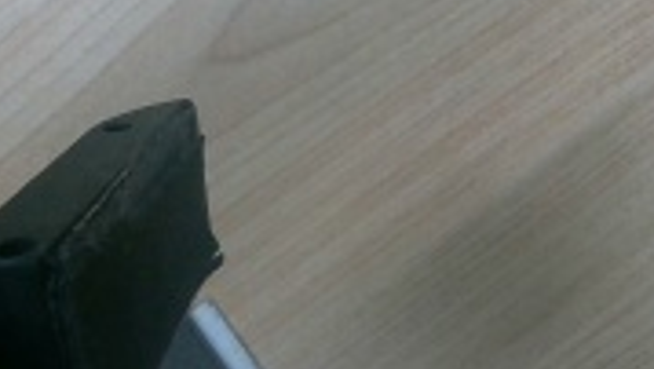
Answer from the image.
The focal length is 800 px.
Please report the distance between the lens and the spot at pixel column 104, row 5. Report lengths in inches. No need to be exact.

6

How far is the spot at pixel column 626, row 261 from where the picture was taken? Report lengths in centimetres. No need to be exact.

13

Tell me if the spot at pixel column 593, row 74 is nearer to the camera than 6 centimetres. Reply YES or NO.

NO

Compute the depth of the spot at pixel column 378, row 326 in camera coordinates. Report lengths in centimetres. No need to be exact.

14

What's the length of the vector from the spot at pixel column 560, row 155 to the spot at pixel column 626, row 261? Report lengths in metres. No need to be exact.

0.02

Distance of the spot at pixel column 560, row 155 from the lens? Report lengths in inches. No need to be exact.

5

